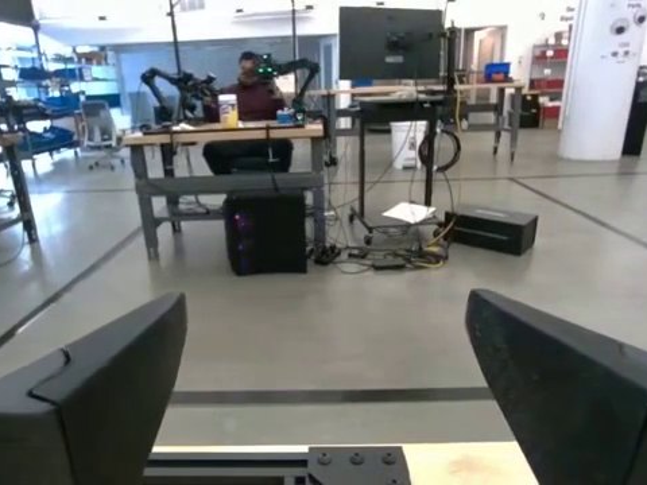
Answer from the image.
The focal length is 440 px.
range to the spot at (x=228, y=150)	115.9 inches
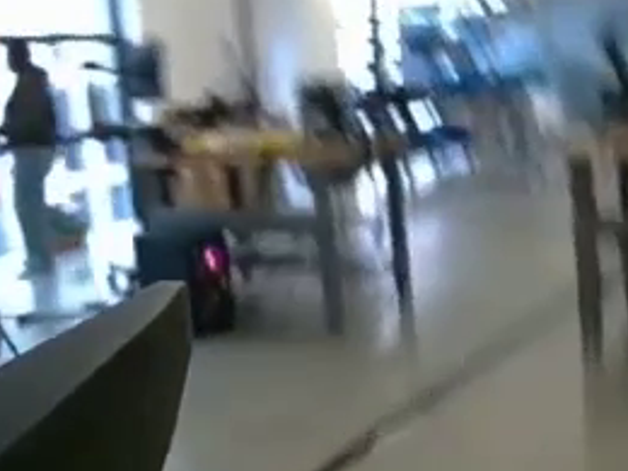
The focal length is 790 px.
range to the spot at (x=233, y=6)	202.2 inches
